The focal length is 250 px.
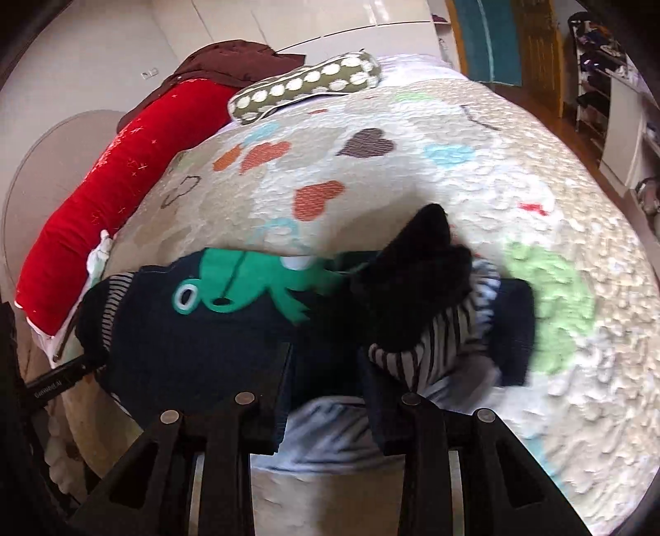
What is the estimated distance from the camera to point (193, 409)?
5.42 inches

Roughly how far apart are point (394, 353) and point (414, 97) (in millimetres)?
463

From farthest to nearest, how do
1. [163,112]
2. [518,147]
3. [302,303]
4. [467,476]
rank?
[163,112], [518,147], [302,303], [467,476]

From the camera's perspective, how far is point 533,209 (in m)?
0.146

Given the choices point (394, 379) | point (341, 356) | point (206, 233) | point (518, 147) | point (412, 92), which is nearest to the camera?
point (394, 379)

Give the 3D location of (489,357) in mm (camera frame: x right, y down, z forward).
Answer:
(83, 38, 106)

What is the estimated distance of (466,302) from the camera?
0.107m

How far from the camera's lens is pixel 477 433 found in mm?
57

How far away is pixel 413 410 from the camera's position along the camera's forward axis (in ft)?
0.231

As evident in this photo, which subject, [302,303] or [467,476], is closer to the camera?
[467,476]

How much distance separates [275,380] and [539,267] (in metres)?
0.173

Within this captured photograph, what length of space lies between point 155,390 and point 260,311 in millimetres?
111

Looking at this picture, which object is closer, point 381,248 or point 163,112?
point 381,248

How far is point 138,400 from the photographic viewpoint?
14.8cm

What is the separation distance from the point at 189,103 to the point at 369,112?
0.630 m

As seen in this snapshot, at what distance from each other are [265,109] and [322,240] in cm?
58.0

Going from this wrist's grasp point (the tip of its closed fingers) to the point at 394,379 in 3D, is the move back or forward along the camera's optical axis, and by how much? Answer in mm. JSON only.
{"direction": "back", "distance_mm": 38}

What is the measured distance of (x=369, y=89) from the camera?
18.16 inches

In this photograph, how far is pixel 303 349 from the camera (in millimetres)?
144

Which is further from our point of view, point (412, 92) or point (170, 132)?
point (170, 132)

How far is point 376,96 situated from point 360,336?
0.496m

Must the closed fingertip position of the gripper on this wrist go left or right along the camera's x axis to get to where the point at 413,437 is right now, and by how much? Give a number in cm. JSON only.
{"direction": "right", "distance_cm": 2.5}

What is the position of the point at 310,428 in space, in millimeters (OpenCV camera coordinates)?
(-8, 75, 116)

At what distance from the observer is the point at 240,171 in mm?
346

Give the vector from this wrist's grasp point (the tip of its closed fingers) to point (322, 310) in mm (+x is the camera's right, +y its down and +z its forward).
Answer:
(-3, -20, 24)

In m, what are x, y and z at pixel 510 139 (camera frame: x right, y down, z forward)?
(0.208, -0.162, 0.194)

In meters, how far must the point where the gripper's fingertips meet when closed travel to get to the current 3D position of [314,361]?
0.013
